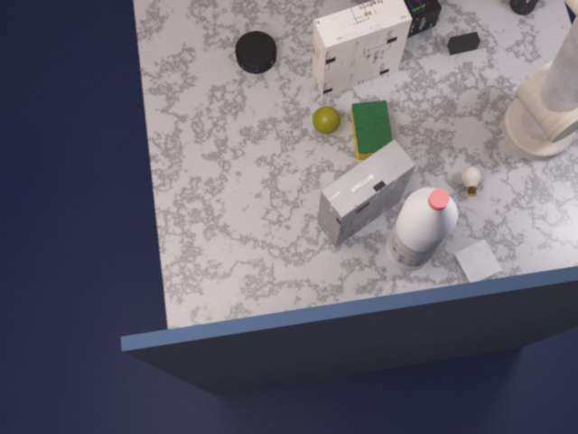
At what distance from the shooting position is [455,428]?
2.103 m

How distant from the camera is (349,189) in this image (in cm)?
120.6

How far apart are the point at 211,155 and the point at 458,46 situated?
0.549 meters

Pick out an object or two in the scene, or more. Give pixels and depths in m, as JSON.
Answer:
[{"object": "sponge", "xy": [370, 127], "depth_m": 1.412}, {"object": "block", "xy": [463, 42], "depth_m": 1.471}]

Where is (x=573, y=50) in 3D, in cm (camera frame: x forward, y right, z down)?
(107.8, 42.5, -24.9)

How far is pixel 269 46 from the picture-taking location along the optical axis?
1.472m

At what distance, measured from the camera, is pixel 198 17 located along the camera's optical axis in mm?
1533

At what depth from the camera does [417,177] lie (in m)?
1.424

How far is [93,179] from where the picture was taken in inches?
92.03

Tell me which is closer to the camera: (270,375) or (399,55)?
(399,55)

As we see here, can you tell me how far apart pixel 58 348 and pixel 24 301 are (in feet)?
0.608

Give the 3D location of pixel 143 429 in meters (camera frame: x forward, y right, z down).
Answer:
(2.112, -0.428, 0.621)

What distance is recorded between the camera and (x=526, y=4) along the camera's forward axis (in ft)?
4.859

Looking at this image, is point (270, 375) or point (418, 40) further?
point (270, 375)

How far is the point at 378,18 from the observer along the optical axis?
130.1 cm

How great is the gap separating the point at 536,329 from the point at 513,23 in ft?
2.244

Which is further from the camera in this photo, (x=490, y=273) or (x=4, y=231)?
(x=4, y=231)

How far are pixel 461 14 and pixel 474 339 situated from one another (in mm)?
724
